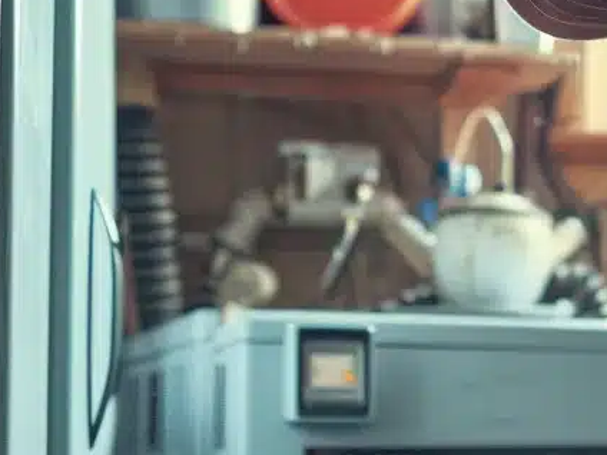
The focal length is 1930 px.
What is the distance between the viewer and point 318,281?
3177mm

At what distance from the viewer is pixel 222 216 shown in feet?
10.5

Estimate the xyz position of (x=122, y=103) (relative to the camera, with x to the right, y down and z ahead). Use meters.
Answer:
(-0.26, -0.18, 2.91)

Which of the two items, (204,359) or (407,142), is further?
(407,142)

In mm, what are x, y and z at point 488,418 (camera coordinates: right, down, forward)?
(235, 243, 2444)

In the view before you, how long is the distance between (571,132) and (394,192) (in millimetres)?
326

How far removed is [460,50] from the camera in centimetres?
287

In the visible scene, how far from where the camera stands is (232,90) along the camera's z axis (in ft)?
10.3

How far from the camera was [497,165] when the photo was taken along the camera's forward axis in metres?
3.23

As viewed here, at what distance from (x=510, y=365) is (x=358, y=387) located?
0.73 feet

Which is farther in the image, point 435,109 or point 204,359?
point 435,109

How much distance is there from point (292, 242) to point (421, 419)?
0.81 m

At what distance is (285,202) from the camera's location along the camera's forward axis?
10.1ft

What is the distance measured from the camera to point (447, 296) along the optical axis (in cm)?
270

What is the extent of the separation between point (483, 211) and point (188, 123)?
2.32 ft

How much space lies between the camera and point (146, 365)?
9.35 ft

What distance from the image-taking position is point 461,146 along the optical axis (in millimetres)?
2900

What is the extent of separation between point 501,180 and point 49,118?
4.87 ft

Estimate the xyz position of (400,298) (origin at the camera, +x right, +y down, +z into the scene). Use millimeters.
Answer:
(148, 108, 2953)

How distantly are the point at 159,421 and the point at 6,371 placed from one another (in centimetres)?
140
